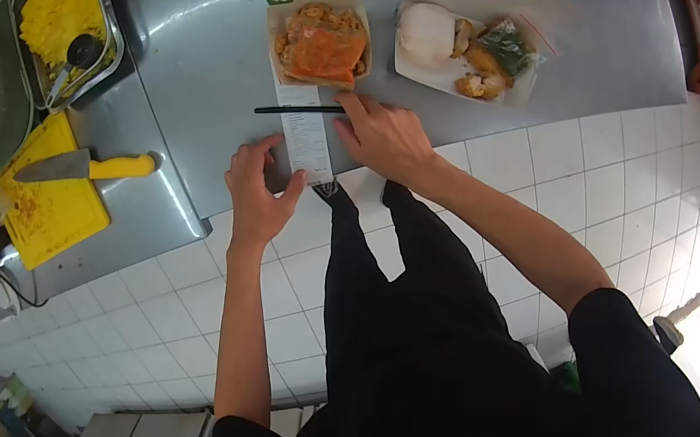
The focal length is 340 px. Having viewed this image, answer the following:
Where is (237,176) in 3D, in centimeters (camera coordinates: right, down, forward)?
(-15.2, -5.9, 45.0)

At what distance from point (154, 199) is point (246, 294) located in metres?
0.235

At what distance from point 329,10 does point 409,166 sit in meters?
0.227

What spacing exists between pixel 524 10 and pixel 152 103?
531 mm

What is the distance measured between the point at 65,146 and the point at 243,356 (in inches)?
19.16

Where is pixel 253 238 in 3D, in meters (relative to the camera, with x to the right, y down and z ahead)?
(-0.122, 0.024, 0.423)

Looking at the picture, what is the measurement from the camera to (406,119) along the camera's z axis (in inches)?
15.58

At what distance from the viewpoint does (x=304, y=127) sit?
0.466 m

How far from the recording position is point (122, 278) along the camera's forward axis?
5.005 feet

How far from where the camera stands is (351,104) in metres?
0.399

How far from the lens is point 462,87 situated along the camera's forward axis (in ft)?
1.323

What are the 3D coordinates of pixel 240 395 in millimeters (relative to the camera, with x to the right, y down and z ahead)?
(-138, 224, 378)

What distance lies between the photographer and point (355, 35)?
0.375 meters

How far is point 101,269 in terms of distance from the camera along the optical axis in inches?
21.78

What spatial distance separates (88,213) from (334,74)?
491 mm

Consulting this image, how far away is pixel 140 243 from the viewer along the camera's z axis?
20.56 inches

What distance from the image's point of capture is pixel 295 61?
1.271ft
